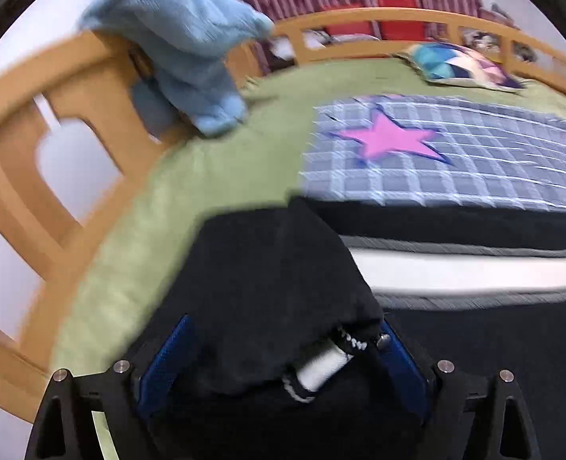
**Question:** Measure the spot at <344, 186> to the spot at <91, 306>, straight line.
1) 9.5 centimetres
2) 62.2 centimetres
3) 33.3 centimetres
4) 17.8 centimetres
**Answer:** 3) 33.3 centimetres

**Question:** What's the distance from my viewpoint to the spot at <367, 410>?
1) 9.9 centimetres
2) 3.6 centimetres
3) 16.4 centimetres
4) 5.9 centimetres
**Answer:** 1) 9.9 centimetres

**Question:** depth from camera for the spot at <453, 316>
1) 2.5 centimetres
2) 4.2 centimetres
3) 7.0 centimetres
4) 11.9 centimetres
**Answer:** 4) 11.9 centimetres

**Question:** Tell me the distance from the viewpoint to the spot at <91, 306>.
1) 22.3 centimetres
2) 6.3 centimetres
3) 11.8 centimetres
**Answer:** 1) 22.3 centimetres

